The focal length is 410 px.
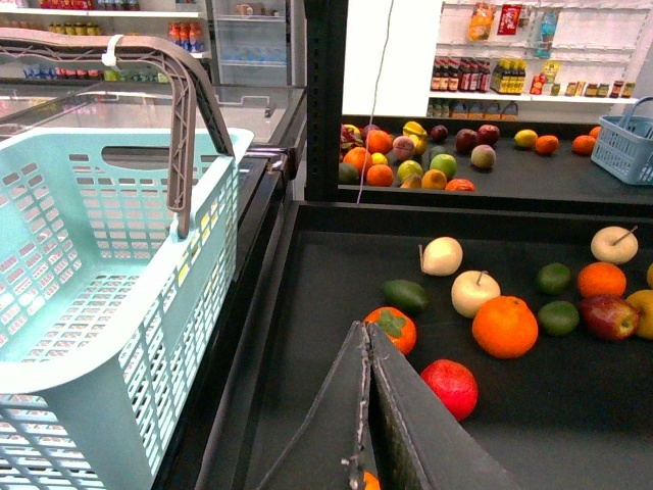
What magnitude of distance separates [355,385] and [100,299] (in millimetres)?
521

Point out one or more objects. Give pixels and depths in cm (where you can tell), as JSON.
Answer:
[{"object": "pale teal basket", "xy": [102, 255], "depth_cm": 55.8}, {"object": "persimmon", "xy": [391, 329]}]

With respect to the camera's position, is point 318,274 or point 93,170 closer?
point 93,170

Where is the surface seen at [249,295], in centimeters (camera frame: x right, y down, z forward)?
(-11.4, 6.9, 60.9)

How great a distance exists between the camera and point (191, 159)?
27.1 cm

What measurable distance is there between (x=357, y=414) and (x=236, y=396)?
485 millimetres

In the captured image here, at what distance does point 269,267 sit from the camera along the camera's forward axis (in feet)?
2.455

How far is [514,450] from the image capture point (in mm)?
520

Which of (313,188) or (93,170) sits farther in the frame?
(313,188)

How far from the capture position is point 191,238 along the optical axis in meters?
0.273

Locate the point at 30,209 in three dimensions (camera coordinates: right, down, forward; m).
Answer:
(-0.340, -0.046, 0.463)

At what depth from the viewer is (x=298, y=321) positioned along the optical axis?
0.716 m

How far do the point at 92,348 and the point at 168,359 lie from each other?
0.411 ft

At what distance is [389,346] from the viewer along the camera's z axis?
8.8cm

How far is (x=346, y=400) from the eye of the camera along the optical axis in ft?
0.235

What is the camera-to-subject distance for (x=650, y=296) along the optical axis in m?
0.698

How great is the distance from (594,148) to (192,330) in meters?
1.620
